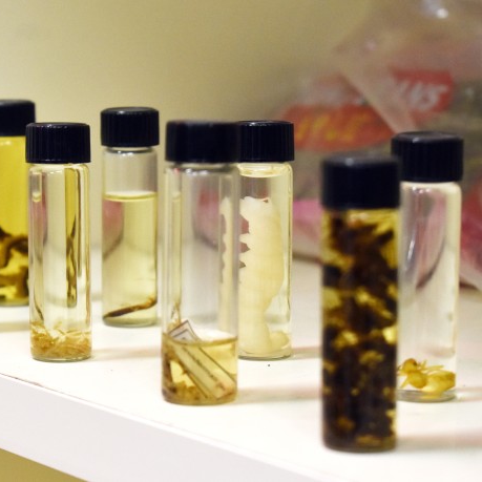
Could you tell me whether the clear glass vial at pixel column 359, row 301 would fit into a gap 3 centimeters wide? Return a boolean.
true
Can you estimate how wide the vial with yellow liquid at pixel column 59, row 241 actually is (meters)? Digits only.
0.017
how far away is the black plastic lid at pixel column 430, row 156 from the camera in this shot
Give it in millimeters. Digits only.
432
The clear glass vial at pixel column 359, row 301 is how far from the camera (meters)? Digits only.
0.396
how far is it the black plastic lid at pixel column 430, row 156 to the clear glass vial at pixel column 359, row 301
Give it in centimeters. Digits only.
5.6
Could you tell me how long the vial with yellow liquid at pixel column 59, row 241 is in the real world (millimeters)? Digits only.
68
